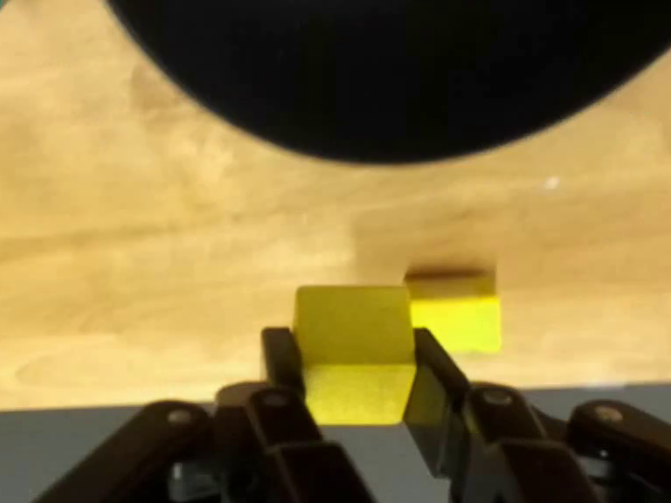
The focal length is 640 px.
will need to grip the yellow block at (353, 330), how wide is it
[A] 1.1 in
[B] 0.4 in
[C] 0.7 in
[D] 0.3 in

A

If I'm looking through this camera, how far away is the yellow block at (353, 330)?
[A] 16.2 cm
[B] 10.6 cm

A

